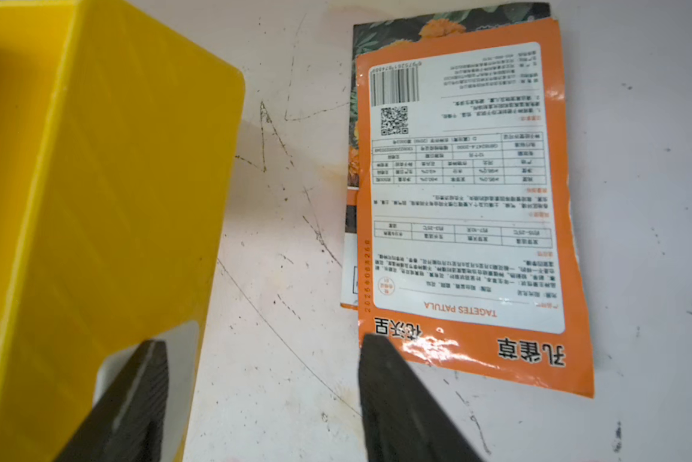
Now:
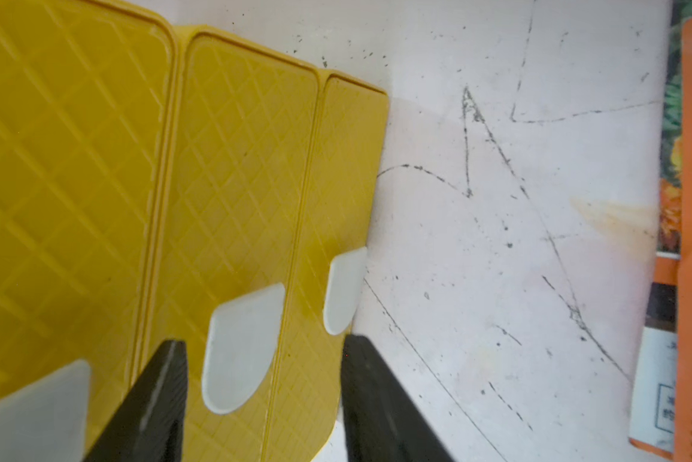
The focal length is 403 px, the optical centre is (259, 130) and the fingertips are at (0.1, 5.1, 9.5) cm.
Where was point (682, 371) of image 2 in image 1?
[360, 254]
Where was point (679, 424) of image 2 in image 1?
[360, 286]
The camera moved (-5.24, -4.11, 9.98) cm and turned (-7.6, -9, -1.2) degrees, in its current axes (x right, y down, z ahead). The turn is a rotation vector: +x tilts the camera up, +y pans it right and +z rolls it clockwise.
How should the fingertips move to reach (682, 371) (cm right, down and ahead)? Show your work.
Match in image 1: (360, 254)
Lens distortion: small
Corrected for the turn = (360, 254) rotated by (7.6, 9, 1.2) degrees = (424, 205)
Shift in x = 424 - 682 = -258 px
Pixels from centre = 424 - 259 = 165 px
Depth = (focal length · move right - pixels from centre · move ahead) / shift = (403 · (-5.24) - 165 · 9.98) / (-258) = (-2111.72 - 1646.7) / (-258) = -3758.42 / (-258) = 14.6 cm
Right of the camera ≈ 15.4 cm
Down from the camera ≈ 8.2 cm
Offset = (right, down, depth) - fingertips = (15.4, 8.2, 14.6) - (0.1, 5.1, 9.5) = (15.3, 3.1, 5.1) cm
Would the fingertips close on that exact spot? no
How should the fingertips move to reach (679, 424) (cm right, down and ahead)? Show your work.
Match in image 1: (360, 286)
Lens distortion: small
Corrected for the turn = (360, 286) rotated by (7.6, 9, 1.2) degrees = (422, 236)
Shift in x = 422 - 679 = -257 px
Pixels from centre = 422 - 259 = 163 px
Depth = (focal length · move right - pixels from centre · move ahead) / shift = (403 · (-5.24) - 163 · 9.98) / (-257) = (-2111.72 - 1626.74) / (-257) = -3738.46 / (-257) = 14.5 cm
Right of the camera ≈ 15.2 cm
Down from the camera ≈ 9.9 cm
Offset = (right, down, depth) - fingertips = (15.2, 9.9, 14.5) - (0.1, 5.1, 9.5) = (15.1, 4.8, 5.0) cm
Would the fingertips close on that exact spot? no
